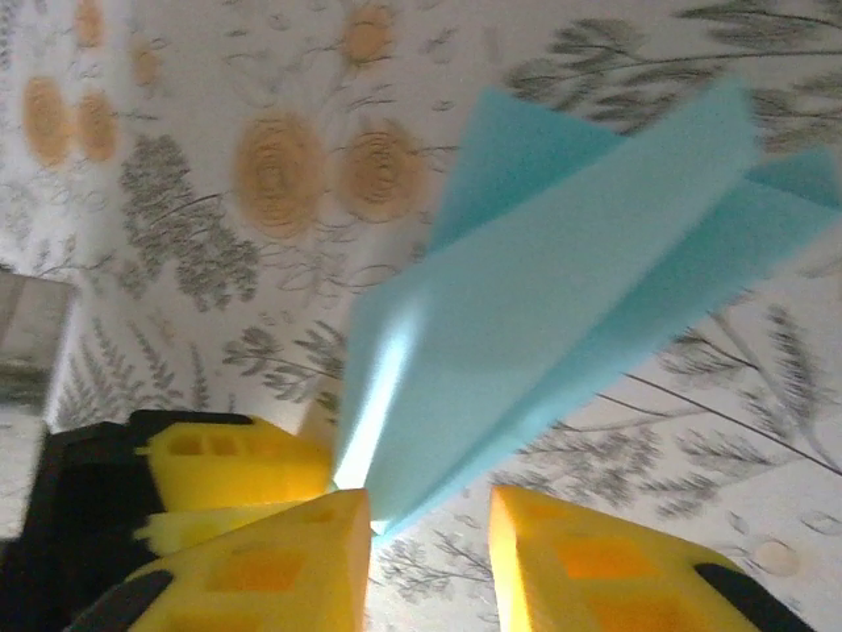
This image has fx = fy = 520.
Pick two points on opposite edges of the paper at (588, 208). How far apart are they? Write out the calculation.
Real size ~ 13.2 cm
Endpoints: (345, 387), (743, 96)
Apparent size = sqrt((743 - 345)**2 + (387 - 96)**2) = 493 px
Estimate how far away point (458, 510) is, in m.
0.16
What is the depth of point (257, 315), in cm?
18.9
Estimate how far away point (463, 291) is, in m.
0.14
